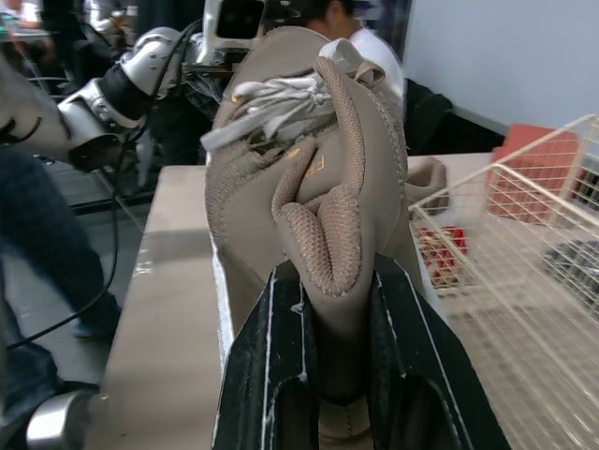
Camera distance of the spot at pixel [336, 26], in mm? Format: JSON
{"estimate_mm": 825}

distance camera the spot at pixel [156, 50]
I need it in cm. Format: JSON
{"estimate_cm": 35.8}

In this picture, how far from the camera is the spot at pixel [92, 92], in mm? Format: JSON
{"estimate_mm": 371}

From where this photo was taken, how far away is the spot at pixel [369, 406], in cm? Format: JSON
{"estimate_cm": 7.4}

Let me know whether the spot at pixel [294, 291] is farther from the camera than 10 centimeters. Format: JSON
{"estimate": false}

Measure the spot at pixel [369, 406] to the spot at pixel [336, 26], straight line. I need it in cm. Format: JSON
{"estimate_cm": 90.2}

